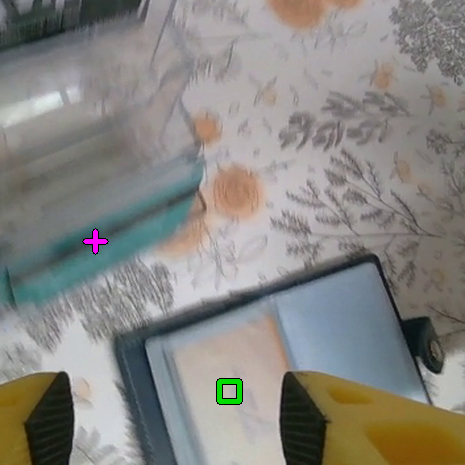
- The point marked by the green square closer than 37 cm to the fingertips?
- yep
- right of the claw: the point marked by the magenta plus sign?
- nope
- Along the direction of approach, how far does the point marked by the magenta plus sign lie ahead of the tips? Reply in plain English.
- Still 10.5 cm.
